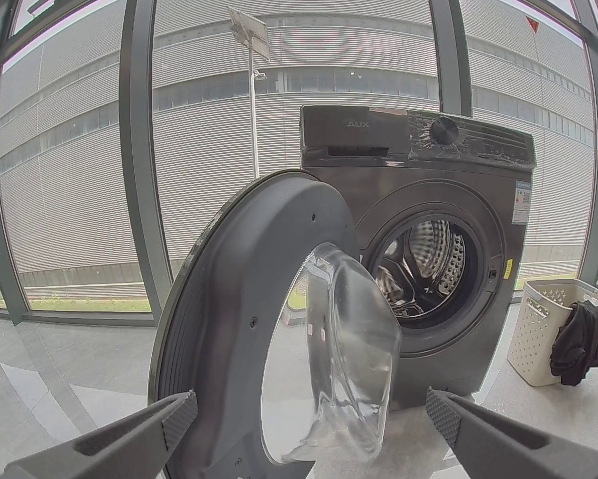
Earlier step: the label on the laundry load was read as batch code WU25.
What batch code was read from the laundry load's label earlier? The batch code was WU25.
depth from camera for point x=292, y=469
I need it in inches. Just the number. 8.6
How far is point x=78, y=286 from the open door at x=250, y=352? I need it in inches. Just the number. 69.4
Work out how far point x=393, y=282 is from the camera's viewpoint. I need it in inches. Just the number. 24.6
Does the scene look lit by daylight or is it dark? It is brightly lit by daylight coming through the large windows.
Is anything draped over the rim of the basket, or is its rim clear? A dark cloth is hanging over the side of the basket.
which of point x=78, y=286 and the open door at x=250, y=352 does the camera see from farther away point x=78, y=286
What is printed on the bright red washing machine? The washing machine is not red; it is dark grey, with a small brand logo on its upper left front.
